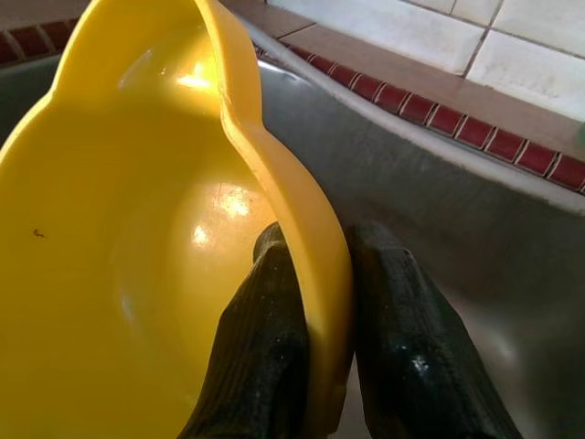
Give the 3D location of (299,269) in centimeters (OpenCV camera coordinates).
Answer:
(0.1, 0.9, 6.0)

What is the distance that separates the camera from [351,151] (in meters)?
0.261

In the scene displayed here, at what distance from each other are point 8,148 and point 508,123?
0.958 feet

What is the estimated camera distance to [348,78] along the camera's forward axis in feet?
0.902

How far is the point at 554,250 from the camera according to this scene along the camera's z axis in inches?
8.61

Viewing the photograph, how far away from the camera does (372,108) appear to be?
251 mm

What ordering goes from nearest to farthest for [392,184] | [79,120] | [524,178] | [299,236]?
[299,236]
[79,120]
[524,178]
[392,184]

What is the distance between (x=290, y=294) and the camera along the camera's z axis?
62 millimetres

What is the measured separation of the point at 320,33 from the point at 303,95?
0.101 meters

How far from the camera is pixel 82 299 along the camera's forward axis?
133 millimetres

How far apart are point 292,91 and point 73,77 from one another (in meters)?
0.166

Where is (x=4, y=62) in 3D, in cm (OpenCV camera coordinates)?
(-17.5, -9.2, 22.1)

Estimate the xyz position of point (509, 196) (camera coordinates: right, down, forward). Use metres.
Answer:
(0.133, -0.011, 0.221)

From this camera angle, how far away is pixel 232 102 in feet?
0.235

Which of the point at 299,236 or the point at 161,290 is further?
the point at 161,290

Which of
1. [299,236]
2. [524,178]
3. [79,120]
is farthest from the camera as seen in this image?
[524,178]

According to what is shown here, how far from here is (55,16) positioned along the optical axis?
0.257 m

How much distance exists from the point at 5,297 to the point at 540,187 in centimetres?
26.7

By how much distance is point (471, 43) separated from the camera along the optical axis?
277 mm

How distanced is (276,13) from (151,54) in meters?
0.258

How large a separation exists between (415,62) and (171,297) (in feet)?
0.892

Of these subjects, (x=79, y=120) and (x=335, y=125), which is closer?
(x=79, y=120)

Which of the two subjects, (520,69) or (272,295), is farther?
(520,69)
